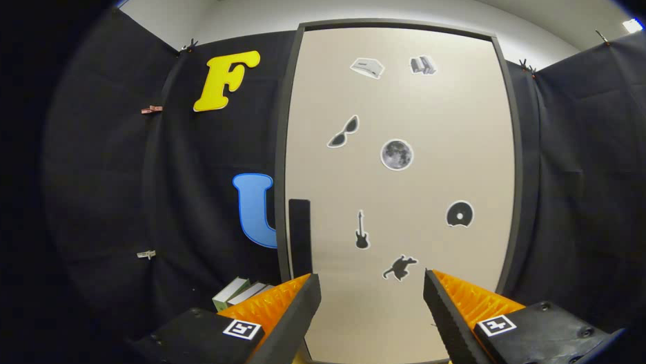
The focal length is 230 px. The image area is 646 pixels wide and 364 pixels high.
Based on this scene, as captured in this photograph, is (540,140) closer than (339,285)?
No

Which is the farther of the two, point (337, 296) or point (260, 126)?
point (260, 126)

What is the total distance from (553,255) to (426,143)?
3.156ft

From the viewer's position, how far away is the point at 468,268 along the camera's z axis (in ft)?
0.908

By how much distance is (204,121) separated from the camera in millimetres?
797

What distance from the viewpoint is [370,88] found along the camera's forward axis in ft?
0.999

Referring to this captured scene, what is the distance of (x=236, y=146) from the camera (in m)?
0.771

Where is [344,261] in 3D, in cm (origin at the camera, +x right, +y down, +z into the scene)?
(2.7, 13.5, 31.6)

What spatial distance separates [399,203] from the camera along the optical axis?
0.979ft

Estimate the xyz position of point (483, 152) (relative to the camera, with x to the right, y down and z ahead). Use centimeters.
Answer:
(23.3, -5.1, 27.0)

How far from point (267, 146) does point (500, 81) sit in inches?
27.26

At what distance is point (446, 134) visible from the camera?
11.13 inches

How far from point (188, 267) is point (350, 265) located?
77.6cm

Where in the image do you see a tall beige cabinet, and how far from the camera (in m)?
[400, 196], 0.298 m

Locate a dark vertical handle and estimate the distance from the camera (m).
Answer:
(299, 236), 0.328 m

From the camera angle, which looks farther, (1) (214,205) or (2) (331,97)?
(1) (214,205)

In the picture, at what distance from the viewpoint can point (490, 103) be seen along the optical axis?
0.866 ft

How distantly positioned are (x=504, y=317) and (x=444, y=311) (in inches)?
1.55

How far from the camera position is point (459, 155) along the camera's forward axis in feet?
0.915
